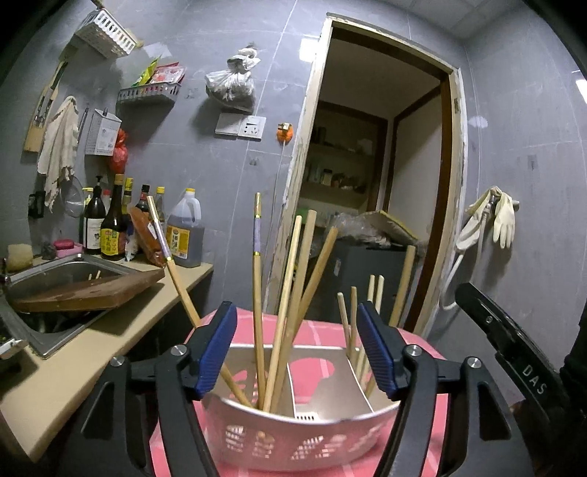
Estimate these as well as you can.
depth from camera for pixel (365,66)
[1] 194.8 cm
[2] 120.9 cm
2

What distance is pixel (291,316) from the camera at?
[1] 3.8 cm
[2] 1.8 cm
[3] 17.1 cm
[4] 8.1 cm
3

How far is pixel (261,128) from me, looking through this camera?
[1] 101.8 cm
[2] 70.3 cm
2

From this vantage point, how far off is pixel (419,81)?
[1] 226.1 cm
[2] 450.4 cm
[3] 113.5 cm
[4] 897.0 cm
3

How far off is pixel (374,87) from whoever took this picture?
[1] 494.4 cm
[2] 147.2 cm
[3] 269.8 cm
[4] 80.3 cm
2

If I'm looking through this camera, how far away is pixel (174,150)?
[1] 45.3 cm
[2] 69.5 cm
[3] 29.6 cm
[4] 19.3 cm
2

